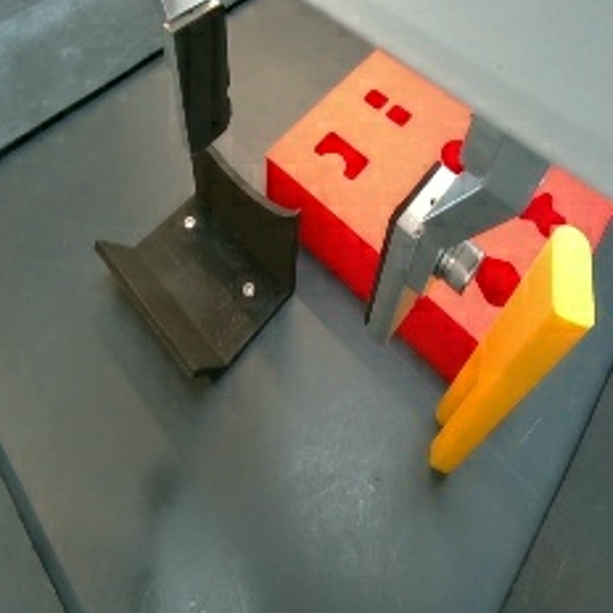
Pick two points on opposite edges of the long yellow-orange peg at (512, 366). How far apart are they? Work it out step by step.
True size ~ 14.6 cm
Edge pixels: (440, 472), (591, 252)
Size in pixels = sqrt((591 - 440)**2 + (472 - 252)**2) = 267 px
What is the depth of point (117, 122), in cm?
43.5
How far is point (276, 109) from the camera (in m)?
0.45
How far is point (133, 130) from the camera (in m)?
0.43
